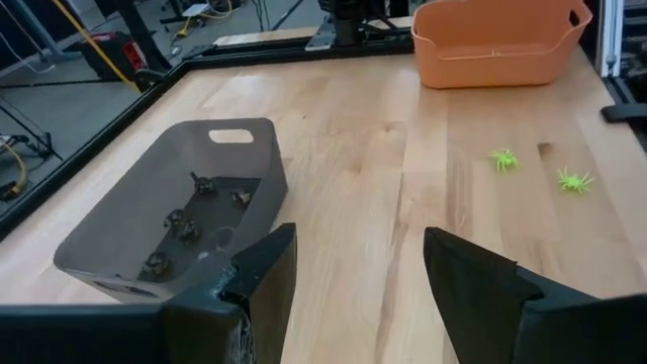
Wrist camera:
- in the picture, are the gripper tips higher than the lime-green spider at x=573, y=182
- No.
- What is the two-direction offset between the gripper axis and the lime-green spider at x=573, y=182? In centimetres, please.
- You'd move 22.5 cm right and 4.7 cm down.
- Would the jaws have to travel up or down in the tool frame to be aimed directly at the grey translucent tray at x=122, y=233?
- Shift down.
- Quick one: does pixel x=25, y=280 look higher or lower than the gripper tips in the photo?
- In the photo, pixel x=25, y=280 appears lower than the gripper tips.
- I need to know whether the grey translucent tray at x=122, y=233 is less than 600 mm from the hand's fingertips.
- Yes.
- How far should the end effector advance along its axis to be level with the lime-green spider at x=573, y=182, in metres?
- 0.196 m more.
